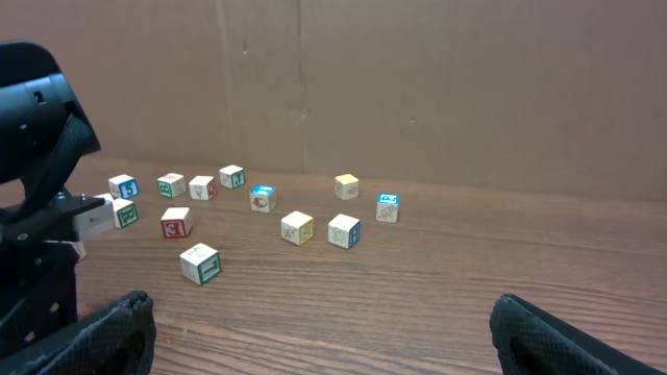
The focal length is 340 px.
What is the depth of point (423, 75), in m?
0.55
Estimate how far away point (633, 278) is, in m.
0.38
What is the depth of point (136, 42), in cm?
61.8
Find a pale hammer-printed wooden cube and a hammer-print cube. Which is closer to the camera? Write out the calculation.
Pale hammer-printed wooden cube: at (200, 258), depth ≈ 36.5 cm
Hammer-print cube: at (177, 222), depth ≈ 44.5 cm
Depths: 36.5 < 44.5
Answer: pale hammer-printed wooden cube
